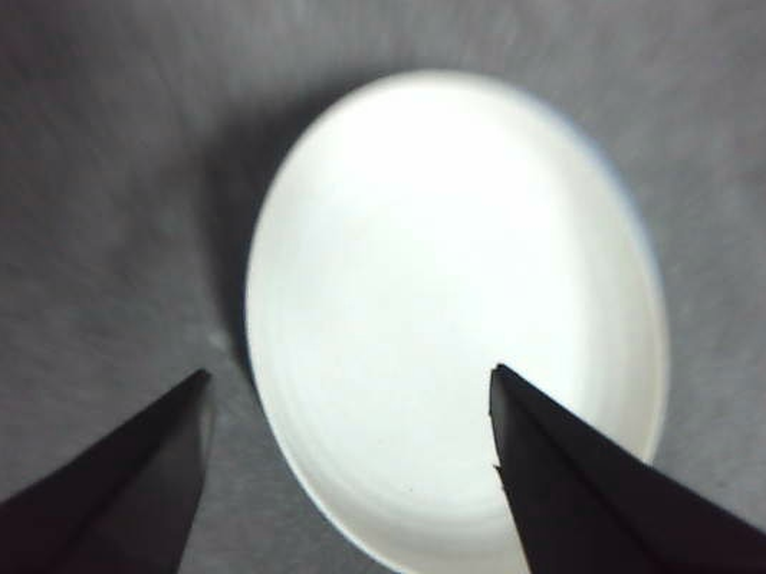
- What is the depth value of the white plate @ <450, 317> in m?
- Approx. 0.30 metres.
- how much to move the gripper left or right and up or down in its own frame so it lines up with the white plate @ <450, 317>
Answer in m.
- Right by 0.04 metres, down by 0.07 metres.
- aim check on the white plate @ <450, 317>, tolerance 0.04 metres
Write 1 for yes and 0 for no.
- 0
